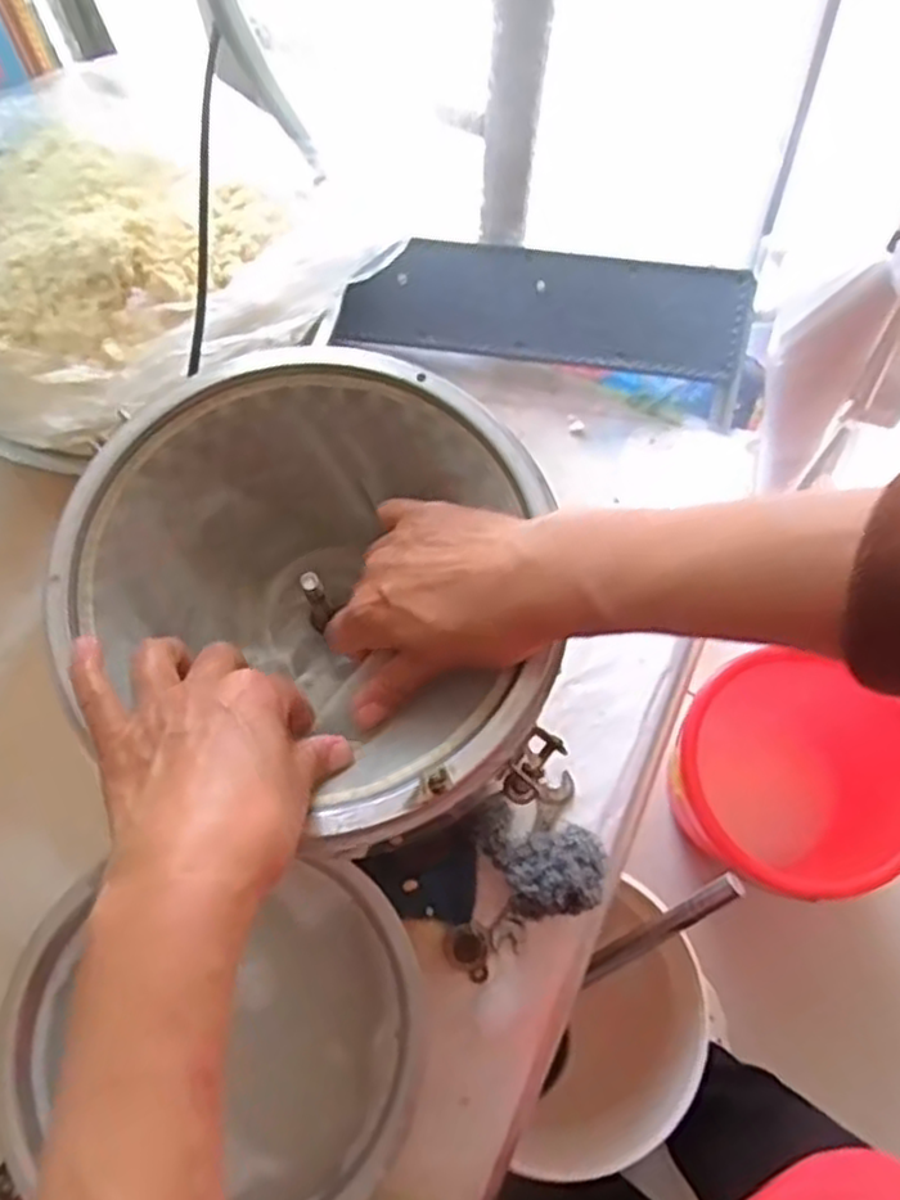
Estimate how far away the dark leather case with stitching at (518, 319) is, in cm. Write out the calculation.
Edges: (347, 287), (748, 330)
Actual size ≈ 41.0 cm
Size in the image = sqrt((748 - 347)^2 + (330 - 287)^2) = 403 px
Focal length ≈ 870 px
Depth = focal length * actual size / size in the image = 870 * 41.0 / 403 = 88.5 cm
